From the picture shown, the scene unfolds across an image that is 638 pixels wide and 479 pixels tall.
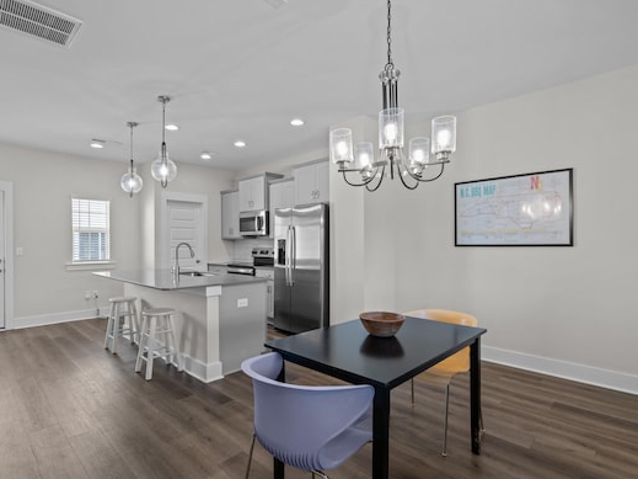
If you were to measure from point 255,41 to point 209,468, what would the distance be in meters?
2.83

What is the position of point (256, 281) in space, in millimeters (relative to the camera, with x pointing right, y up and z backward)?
(-653, -432, -3588)

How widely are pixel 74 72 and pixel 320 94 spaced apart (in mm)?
2167

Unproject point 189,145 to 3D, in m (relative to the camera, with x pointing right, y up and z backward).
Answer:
(-1.94, 1.40, -5.20)

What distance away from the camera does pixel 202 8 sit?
2202 millimetres

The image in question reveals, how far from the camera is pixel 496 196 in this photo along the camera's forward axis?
379 cm

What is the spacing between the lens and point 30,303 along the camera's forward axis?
5.04 meters

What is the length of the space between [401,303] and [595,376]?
193 centimetres

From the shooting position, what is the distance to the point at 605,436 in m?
2.40

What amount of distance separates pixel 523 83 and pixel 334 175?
6.79 feet

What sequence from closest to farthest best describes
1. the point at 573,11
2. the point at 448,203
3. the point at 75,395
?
1. the point at 573,11
2. the point at 75,395
3. the point at 448,203

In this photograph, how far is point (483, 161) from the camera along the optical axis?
3886 mm

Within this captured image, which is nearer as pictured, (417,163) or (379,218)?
(417,163)

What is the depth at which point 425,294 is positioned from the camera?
14.1 ft

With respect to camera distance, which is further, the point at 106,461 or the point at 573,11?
the point at 573,11

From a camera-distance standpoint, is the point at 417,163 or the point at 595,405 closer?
the point at 417,163

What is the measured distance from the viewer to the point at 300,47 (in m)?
2.67

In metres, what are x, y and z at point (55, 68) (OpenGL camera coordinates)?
(-2.18, 1.42, -2.83)

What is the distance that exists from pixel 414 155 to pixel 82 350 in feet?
13.9

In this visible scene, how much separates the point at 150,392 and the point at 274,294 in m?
2.38

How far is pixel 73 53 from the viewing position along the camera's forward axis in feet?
8.60

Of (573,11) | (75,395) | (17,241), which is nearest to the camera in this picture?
(573,11)

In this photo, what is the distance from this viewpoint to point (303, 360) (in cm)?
163
